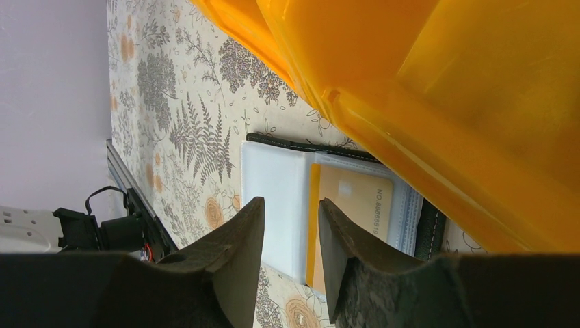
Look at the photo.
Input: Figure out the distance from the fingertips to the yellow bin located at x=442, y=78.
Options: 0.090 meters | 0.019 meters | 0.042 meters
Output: 0.090 meters
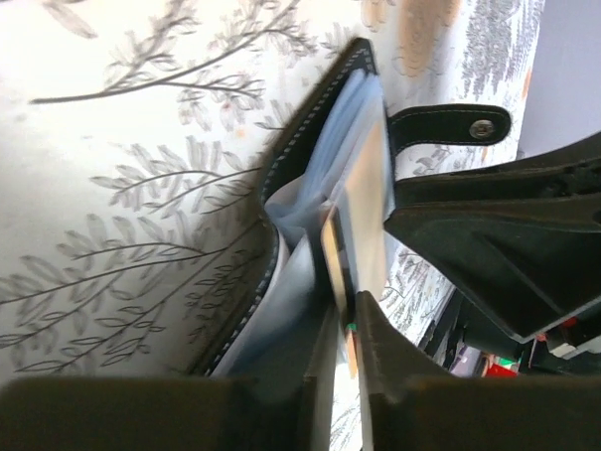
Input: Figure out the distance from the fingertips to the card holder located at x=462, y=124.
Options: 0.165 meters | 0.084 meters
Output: 0.084 meters
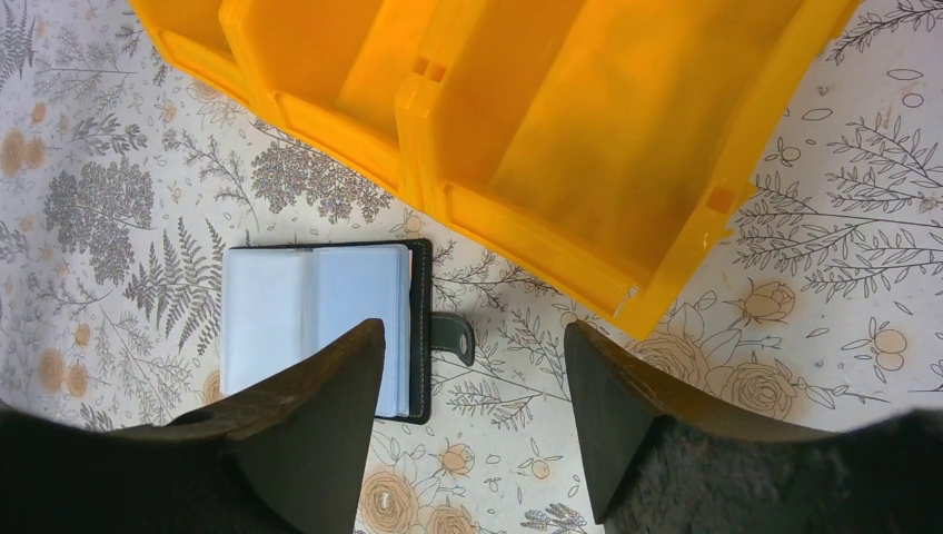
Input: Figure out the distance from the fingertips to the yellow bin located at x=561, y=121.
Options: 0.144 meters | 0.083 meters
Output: 0.144 meters
